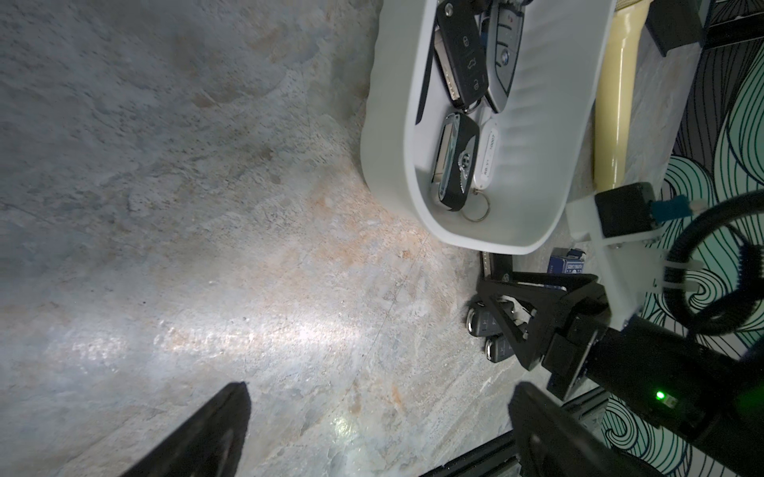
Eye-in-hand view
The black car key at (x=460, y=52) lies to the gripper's right.
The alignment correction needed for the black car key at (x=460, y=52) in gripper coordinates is 0.057 m right and 0.114 m up.
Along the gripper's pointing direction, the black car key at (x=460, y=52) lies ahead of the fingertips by 0.155 m.
